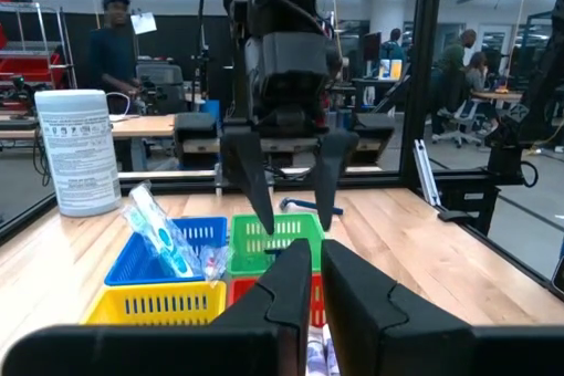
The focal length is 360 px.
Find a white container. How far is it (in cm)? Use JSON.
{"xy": [81, 150], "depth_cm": 59.5}
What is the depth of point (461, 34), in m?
4.091
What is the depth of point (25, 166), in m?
3.908
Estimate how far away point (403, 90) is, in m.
0.747
